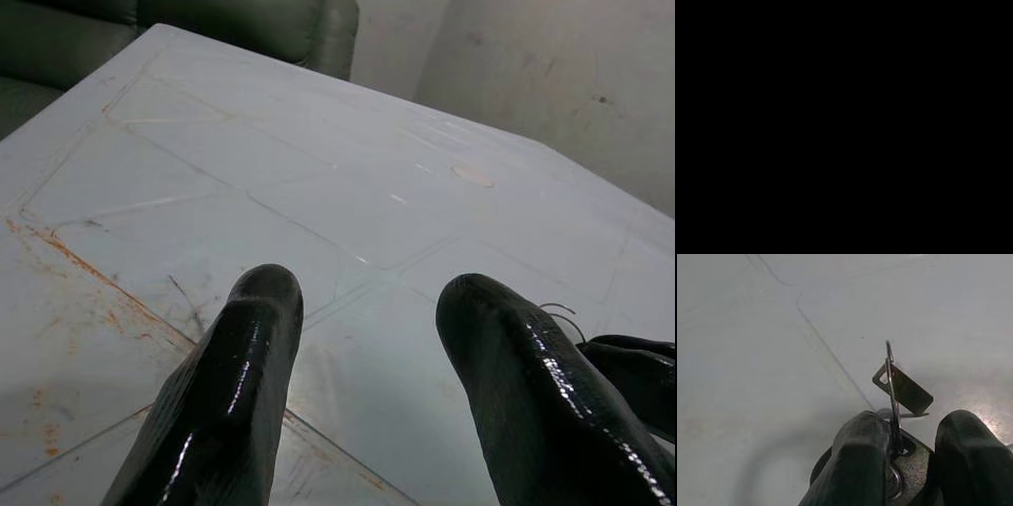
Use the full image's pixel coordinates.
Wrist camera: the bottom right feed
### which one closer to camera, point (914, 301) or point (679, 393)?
point (679, 393)

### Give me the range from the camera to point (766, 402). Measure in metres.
0.128

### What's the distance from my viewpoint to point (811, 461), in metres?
0.111

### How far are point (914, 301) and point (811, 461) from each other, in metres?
0.084

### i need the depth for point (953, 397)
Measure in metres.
0.123

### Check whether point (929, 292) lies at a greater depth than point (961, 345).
Yes.

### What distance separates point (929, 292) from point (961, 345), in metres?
0.034

